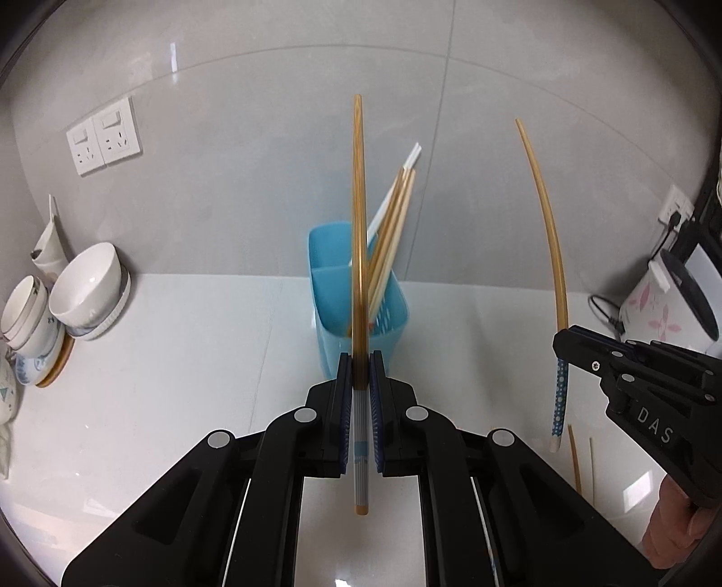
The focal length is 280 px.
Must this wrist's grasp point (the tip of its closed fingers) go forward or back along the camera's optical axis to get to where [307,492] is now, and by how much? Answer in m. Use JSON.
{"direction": "forward", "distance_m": 0.105}

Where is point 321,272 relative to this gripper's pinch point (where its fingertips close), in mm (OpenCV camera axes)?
(-37, -59, 147)

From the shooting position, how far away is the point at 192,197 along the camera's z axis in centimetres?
31.7

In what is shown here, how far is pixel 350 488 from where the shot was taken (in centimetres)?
24.3

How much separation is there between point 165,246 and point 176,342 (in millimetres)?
163

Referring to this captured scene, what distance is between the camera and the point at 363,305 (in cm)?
12.7

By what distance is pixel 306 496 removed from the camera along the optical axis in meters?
0.23

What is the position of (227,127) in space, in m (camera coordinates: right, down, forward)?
(-0.151, -0.195, 0.250)

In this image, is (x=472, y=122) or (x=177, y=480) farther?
(x=472, y=122)

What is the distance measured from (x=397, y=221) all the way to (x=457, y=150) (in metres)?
0.12

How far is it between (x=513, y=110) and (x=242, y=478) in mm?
375

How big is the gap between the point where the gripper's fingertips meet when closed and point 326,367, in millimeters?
176

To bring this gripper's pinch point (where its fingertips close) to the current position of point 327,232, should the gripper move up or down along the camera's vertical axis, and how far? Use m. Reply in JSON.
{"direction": "up", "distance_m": 0.110}

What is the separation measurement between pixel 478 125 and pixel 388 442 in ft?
1.05

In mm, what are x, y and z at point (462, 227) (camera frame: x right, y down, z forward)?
(144, -95, 359)

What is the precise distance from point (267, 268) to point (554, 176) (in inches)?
17.59

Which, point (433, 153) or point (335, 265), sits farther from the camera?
point (335, 265)

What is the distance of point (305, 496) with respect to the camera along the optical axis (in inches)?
9.16

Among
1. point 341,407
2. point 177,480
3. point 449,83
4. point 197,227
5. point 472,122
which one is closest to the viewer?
point 177,480

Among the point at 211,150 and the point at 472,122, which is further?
the point at 211,150

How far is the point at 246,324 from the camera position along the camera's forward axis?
1.215 ft

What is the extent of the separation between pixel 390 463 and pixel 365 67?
0.31 m

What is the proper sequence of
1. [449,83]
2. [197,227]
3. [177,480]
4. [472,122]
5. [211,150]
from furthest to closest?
[197,227]
[211,150]
[472,122]
[449,83]
[177,480]

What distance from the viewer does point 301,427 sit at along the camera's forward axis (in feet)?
0.23

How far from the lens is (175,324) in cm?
35.8

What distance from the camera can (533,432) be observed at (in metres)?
0.28

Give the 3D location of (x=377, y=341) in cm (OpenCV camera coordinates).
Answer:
(1.5, 3.6, 22.1)
